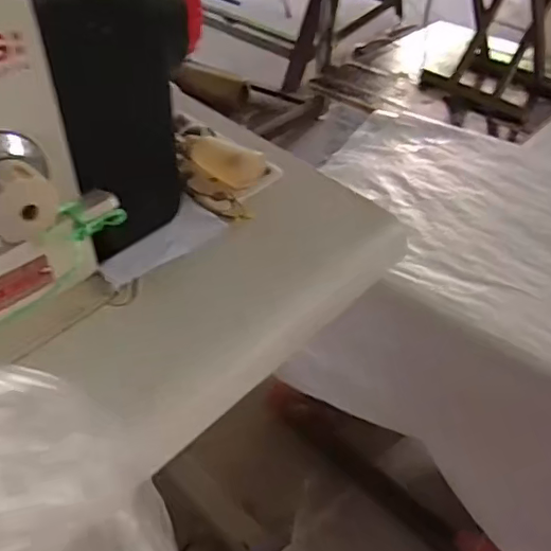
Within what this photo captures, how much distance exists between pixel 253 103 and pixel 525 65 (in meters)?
0.791

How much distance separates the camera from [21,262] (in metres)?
0.393

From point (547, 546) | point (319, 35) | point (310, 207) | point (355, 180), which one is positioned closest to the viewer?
point (310, 207)

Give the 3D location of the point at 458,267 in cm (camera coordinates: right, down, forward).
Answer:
(22.6, -1.0, 71.7)

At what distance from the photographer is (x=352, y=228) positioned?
47.2 centimetres

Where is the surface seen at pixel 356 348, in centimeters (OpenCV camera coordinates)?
(10.6, 9.5, 76.1)

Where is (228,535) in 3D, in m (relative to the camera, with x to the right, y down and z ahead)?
(-0.073, 0.407, 0.910)

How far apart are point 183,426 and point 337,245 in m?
0.182

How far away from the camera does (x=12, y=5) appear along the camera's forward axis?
30.9 centimetres

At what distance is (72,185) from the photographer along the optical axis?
1.278 feet

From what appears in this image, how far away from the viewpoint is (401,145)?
3.160 ft

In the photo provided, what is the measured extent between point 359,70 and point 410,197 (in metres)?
0.728

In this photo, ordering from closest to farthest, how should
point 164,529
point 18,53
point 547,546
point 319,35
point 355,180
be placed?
point 18,53 < point 164,529 < point 547,546 < point 355,180 < point 319,35

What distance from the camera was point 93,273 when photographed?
1.453ft

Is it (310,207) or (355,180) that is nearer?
(310,207)

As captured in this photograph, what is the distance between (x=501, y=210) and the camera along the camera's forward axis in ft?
2.686

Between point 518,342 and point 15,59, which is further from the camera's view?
point 518,342

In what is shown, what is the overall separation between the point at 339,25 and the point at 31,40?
6.702 feet

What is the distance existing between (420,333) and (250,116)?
1.259m

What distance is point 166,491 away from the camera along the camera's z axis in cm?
93.5

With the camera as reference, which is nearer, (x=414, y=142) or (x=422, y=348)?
(x=422, y=348)

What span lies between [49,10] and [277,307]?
9.11 inches

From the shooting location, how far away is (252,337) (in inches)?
16.53
